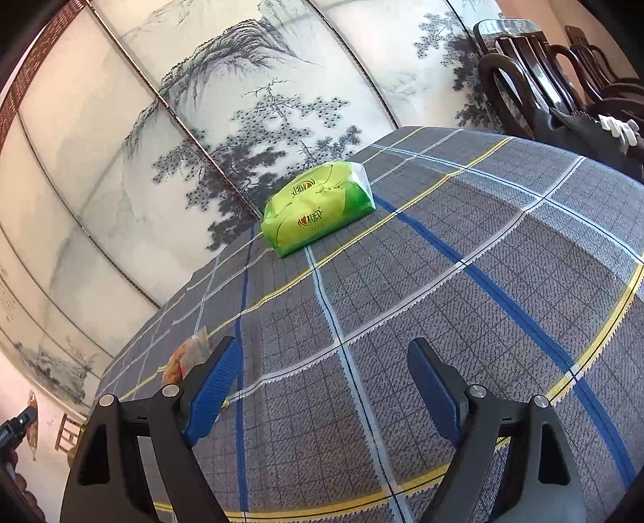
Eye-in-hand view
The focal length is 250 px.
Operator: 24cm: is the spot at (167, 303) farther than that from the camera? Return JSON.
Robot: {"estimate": true}
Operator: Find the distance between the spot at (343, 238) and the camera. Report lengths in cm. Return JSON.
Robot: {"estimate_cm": 27.0}
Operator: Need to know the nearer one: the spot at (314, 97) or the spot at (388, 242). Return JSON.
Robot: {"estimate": "spot at (388, 242)"}
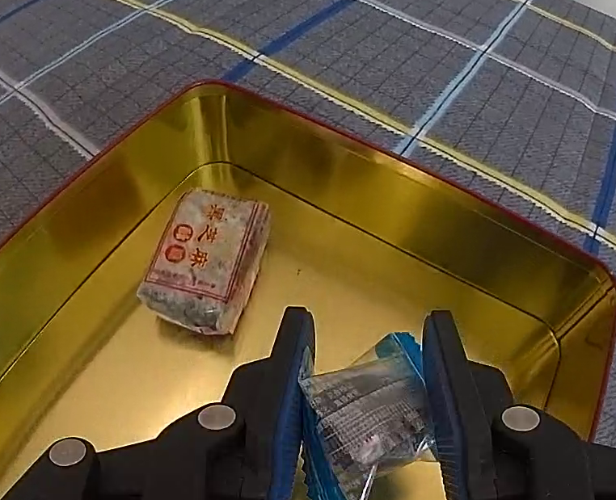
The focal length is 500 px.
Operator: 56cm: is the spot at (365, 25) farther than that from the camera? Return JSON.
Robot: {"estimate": false}
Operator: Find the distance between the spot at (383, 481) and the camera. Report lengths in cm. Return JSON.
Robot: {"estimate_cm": 15.4}
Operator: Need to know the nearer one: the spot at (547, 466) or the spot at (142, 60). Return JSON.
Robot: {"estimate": "spot at (547, 466)"}
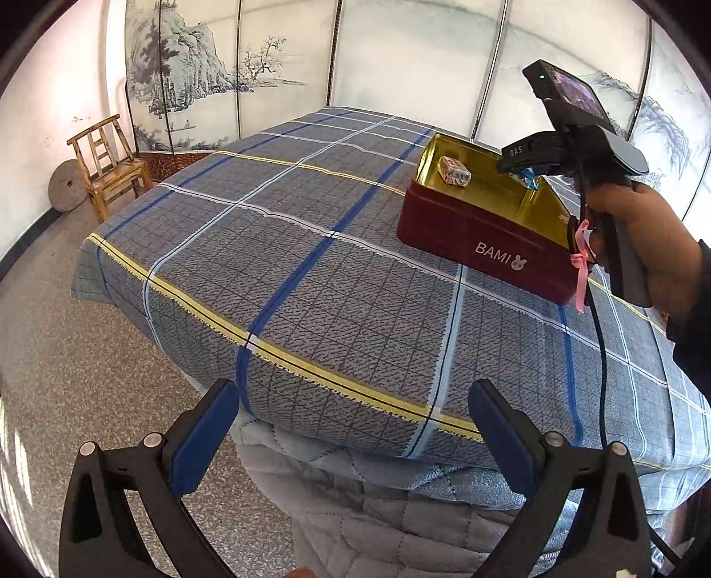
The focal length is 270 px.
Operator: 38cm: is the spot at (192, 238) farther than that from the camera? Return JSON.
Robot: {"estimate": false}
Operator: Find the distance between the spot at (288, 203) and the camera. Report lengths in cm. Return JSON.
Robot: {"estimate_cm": 23.6}
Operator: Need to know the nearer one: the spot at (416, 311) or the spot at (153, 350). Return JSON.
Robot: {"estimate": "spot at (416, 311)"}
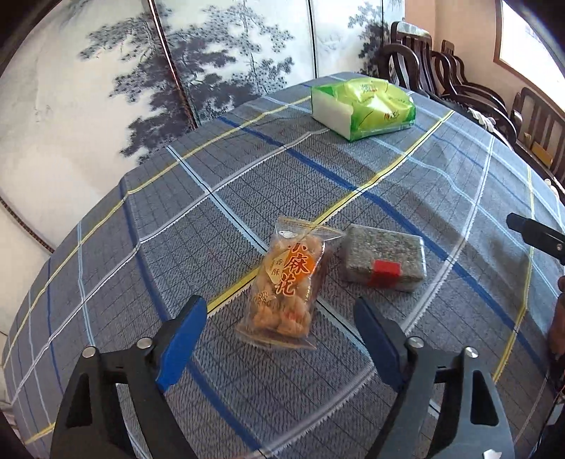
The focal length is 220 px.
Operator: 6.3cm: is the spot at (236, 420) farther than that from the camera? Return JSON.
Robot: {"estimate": true}
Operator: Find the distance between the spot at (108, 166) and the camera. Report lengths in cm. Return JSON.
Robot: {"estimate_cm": 35.0}
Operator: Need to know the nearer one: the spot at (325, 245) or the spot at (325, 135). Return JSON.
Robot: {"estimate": "spot at (325, 245)"}
